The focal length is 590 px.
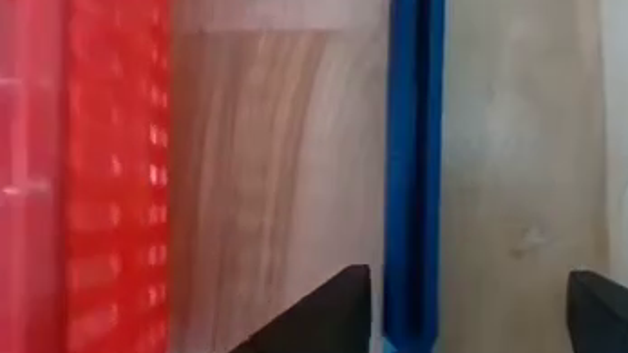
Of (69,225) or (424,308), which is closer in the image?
(69,225)

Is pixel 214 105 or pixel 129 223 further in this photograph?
pixel 214 105

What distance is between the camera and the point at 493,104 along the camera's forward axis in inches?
4.36

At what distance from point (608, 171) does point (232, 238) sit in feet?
0.244

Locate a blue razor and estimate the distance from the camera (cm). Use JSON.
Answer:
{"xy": [418, 95], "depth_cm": 10.8}

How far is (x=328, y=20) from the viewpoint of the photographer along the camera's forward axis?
0.119 meters

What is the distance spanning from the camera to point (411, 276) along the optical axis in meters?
0.106

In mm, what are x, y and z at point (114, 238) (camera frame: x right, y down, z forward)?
(-25, 8, 79)

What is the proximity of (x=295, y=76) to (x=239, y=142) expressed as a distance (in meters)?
0.017

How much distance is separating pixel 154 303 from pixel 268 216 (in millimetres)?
29

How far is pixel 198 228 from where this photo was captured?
0.120 meters

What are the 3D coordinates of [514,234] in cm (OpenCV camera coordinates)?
(3.9, 1.1, 10.8)

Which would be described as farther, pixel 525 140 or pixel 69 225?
pixel 525 140

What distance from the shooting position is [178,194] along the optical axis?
4.77 inches

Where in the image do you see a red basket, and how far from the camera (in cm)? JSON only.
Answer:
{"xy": [105, 131], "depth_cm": 7.5}

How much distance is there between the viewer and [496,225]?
0.109 metres

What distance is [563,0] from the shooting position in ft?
0.360

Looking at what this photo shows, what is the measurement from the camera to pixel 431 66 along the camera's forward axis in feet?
0.353

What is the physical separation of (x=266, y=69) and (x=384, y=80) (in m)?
0.023
